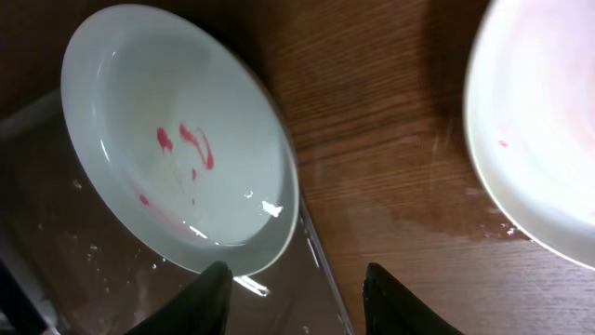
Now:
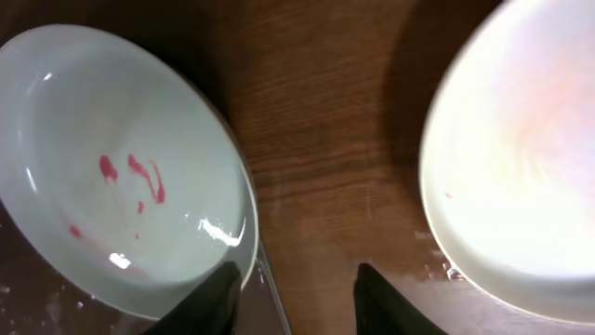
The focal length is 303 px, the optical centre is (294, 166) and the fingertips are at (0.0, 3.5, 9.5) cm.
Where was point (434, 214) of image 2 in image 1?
[486, 166]
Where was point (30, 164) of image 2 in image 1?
[104, 137]
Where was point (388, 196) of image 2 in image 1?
[433, 151]
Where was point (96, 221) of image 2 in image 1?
[159, 189]
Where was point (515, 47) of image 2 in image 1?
out of view
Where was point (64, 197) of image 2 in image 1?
[132, 168]
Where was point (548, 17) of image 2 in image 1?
out of view
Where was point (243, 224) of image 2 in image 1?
[284, 194]
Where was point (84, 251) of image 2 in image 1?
[152, 218]
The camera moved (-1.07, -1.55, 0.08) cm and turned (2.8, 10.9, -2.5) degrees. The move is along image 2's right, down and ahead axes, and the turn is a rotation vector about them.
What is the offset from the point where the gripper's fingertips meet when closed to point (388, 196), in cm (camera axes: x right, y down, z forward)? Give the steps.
Same point in image 1: (433, 151)
Lens distortion: small
Corrected for the turn = (433, 151) rotated by (-2.8, -10.9, 2.5) degrees = (368, 171)
Parallax in y = 171 − 196 = -25 px
Pixels from centre = 171 − 166 = 5 px
Depth = (focal length × move down − pixels from centre × move ahead) ÷ parallax = (303 × (-1.55) − 5 × 0.08) ÷ (-25) = (-469.65 − 0.4) ÷ (-25) = -470.05 ÷ (-25) = 18.8 cm
Right of the camera = (x − centre x) × depth ÷ focal length = (388 − 294) × 18.8 ÷ 303 = 5.8 cm
Down from the camera = (y − centre y) × depth ÷ focal length = (196 − 166) × 18.8 ÷ 303 = 1.9 cm
Offset = (right, down, depth) − fingertips = (5.8, 1.9, 18.8) − (0.0, 3.5, 9.5) = (5.8, -1.6, 9.3) cm
Is that point where the fingertips would close? no
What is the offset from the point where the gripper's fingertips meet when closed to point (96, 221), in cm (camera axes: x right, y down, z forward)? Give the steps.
Same point in image 1: (159, 189)
Lens distortion: small
Corrected for the turn = (159, 189) rotated by (-2.8, -10.9, 2.5) degrees = (80, 200)
Parallax in y = 200 − 221 = -21 px
Pixels from centre = 200 − 166 = 34 px
Depth = (focal length × move down − pixels from centre × move ahead) ÷ parallax = (303 × (-1.55) − 34 × 0.08) ÷ (-21) = (-469.65 − 2.72) ÷ (-21) = -472.37 ÷ (-21) = 22.5 cm
Right of the camera ≈ -14.9 cm
Down from the camera ≈ 4.1 cm
Offset = (right, down, depth) − fingertips = (-14.9, 4.1, 22.5) − (0.0, 3.5, 9.5) = (-14.9, 0.6, 13.0) cm
Is that point where the fingertips would close? no
